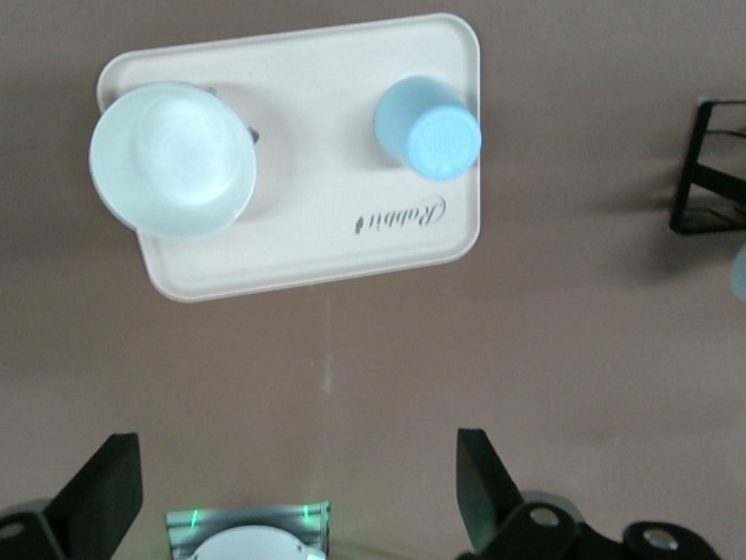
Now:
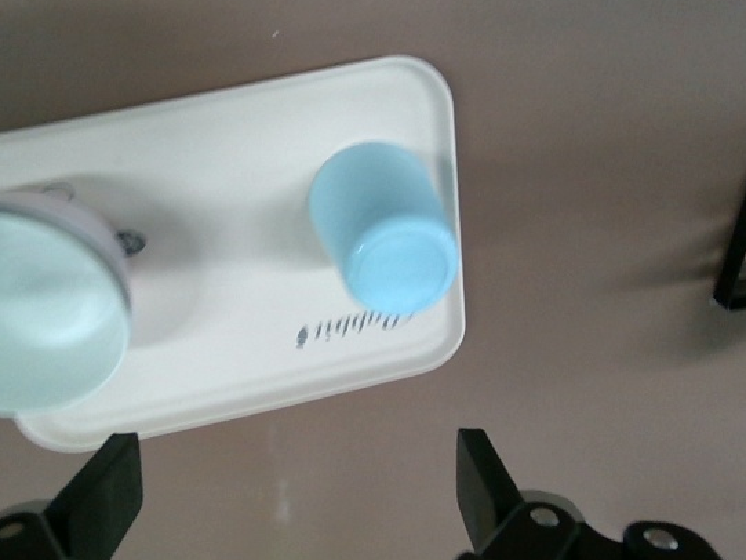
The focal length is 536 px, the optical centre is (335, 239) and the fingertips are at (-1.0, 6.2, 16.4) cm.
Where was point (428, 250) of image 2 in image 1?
[461, 127]
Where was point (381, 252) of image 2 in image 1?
[430, 131]
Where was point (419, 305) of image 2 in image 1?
[453, 172]
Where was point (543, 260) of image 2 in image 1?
[540, 181]
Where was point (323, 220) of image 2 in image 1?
[386, 125]
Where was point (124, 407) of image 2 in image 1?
[224, 271]
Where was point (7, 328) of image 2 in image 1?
[160, 189]
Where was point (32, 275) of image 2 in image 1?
[184, 149]
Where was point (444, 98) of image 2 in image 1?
[474, 45]
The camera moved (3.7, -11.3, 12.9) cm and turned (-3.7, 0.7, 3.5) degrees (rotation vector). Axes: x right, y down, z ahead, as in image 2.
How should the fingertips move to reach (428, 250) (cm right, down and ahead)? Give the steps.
Same point in image 1: (461, 127)
Lens distortion: small
Without the rotation = (461, 127) rotated by (3.7, -0.7, -3.5) degrees = (448, 83)
Parallax in y = 83 − 250 = -167 px
Pixels from centre = 83 − 239 = -156 px
Depth = (focal length × move down − pixels from centre × move ahead) ÷ parallax = (536 × (-11.3) − (-156) × 12.9) ÷ (-167) = (-6056.8 − (-2012.4)) ÷ (-167) = -4044.4 ÷ (-167) = 24.2 cm
Right of the camera = (x − centre x) × depth ÷ focal length = (428 − 335) × 24.2 ÷ 536 = 4.2 cm
Down from the camera = (y − centre y) × depth ÷ focal length = (250 − 239) × 24.2 ÷ 536 = 0.5 cm
Offset = (right, down, depth) − fingertips = (4.2, 0.5, 24.2) − (-1.0, 6.2, 16.4) = (5.2, -5.7, 7.8) cm
If I closed now, would that point be between the fingertips? no
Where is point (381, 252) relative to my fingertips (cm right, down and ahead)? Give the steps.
Same point in image 1: (430, 131)
Lens distortion: small
Without the rotation = (430, 131) rotated by (3.7, -0.7, -3.5) degrees = (417, 89)
Parallax in y = 89 − 252 = -163 px
Pixels from centre = 89 − 239 = -150 px
Depth = (focal length × move down − pixels from centre × move ahead) ÷ parallax = (536 × (-11.3) − (-150) × 12.9) ÷ (-163) = (-6056.8 − (-1935)) ÷ (-163) = -4121.8 ÷ (-163) = 25.3 cm
Right of the camera = (x − centre x) × depth ÷ focal length = (381 − 335) × 25.3 ÷ 536 = 2.2 cm
Down from the camera = (y − centre y) × depth ÷ focal length = (252 − 239) × 25.3 ÷ 536 = 0.6 cm
Offset = (right, down, depth) − fingertips = (2.2, 0.6, 25.3) − (-1.0, 6.2, 16.4) = (3.2, -5.6, 8.9) cm
If I closed now, would that point be between the fingertips? no
